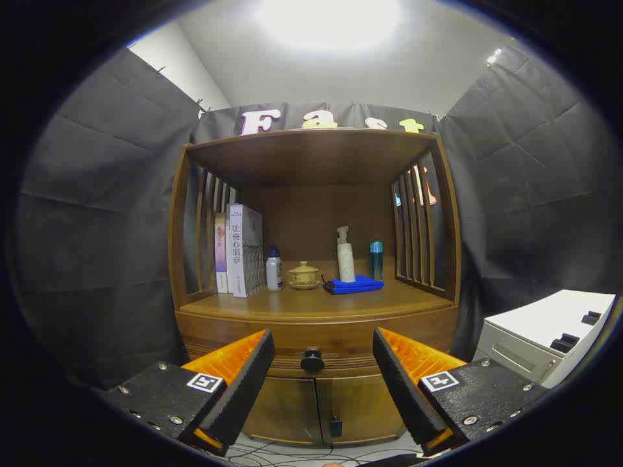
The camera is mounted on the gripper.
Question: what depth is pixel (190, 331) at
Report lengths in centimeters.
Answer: Roughly 31.3cm.

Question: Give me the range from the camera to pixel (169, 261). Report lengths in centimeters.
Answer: Roughly 33.9cm.

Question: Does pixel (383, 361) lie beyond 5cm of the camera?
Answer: Yes.

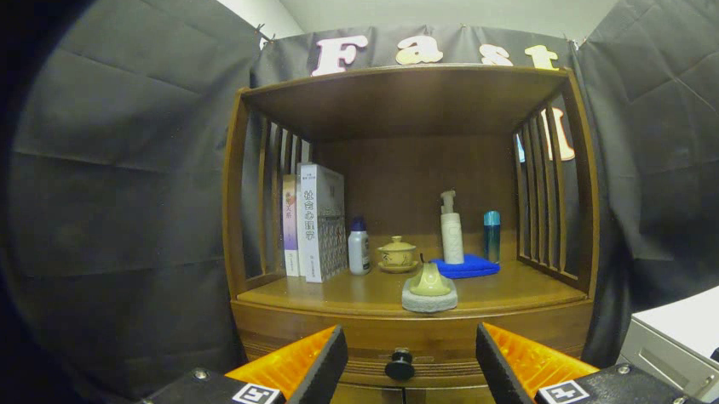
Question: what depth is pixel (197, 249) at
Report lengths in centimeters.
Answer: Roughly 85.6cm.

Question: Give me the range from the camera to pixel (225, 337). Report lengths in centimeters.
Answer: Roughly 84.7cm.

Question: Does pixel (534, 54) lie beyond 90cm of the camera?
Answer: Yes.

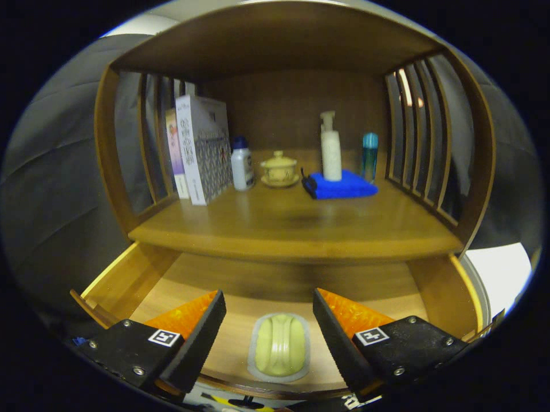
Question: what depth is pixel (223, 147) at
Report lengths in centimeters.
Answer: Roughly 40.8cm.

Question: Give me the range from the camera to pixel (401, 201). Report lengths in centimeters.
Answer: Roughly 31.9cm.

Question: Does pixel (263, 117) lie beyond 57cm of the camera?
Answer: No.

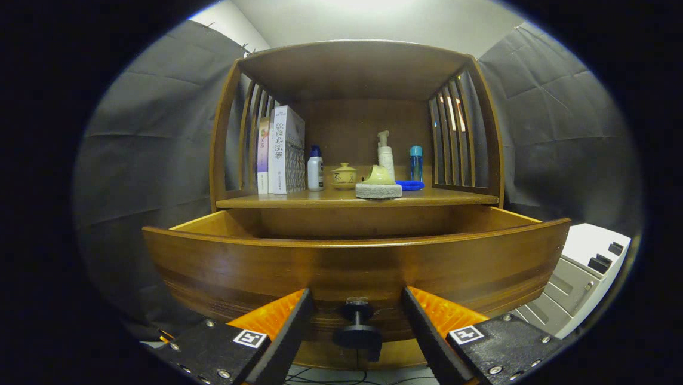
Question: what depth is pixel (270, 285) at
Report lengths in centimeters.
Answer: Roughly 14.3cm.

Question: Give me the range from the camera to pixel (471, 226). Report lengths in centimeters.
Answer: Roughly 33.2cm.

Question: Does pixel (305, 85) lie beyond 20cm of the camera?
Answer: Yes.

